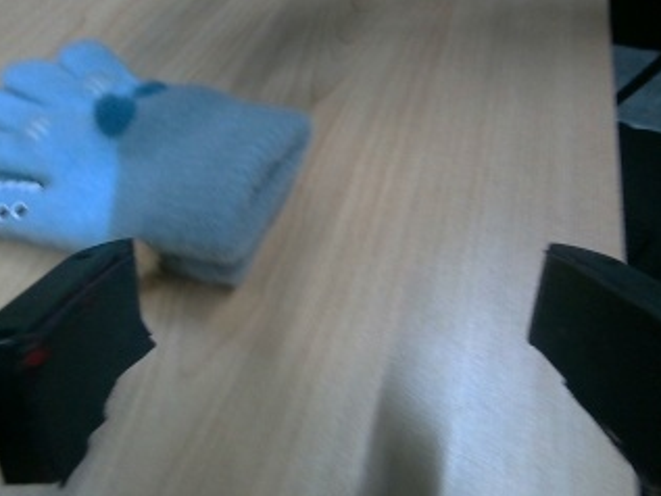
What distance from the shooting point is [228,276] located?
139mm

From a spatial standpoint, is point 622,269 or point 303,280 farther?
point 303,280

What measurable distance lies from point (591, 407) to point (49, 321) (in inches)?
3.54

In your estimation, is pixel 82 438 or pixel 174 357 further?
pixel 174 357

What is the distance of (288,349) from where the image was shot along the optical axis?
137 millimetres

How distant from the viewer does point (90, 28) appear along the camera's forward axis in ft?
0.707

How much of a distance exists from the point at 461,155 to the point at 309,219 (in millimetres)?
71

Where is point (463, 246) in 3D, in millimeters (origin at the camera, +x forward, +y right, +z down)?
(164, 47, 0)

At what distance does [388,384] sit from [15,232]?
0.419 ft

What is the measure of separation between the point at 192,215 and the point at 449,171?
0.105m

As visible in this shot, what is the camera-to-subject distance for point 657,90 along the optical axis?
1197 millimetres

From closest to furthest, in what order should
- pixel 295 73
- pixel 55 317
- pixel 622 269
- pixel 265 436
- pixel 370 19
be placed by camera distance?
pixel 55 317 < pixel 622 269 < pixel 265 436 < pixel 295 73 < pixel 370 19

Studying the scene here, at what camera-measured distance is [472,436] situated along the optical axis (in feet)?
0.423

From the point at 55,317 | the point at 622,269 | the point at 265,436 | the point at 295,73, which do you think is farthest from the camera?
the point at 295,73

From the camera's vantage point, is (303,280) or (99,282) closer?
(99,282)

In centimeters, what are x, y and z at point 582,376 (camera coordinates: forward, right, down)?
(8.4, 4.5, 2.3)

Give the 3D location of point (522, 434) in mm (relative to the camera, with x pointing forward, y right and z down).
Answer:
(131, 53, 52)

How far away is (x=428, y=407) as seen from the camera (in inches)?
5.20

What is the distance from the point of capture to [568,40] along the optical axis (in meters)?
0.238

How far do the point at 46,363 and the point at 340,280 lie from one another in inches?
3.97

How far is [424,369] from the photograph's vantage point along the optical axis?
0.138 metres

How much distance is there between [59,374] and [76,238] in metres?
0.086

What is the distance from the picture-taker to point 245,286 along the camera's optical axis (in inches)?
5.79
